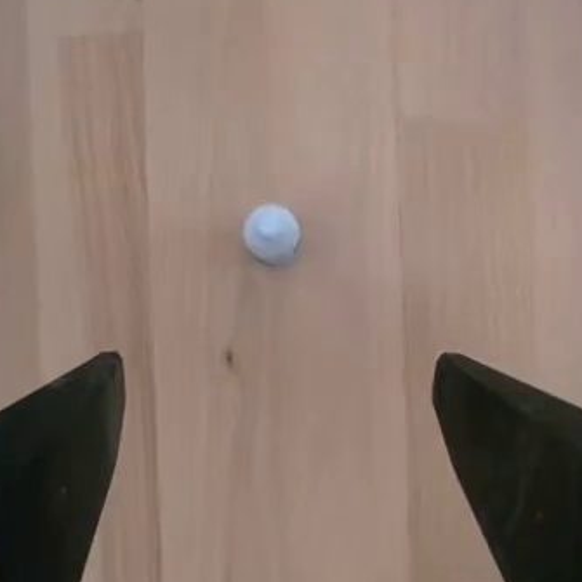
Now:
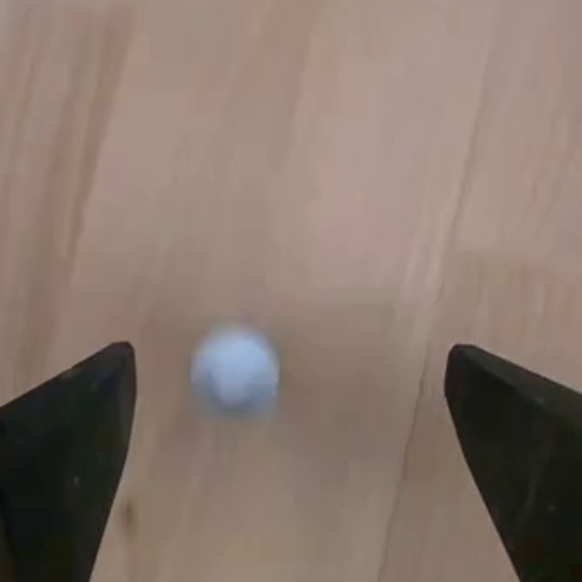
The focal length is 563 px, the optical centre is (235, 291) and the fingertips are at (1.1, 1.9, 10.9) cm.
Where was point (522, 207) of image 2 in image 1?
[439, 73]
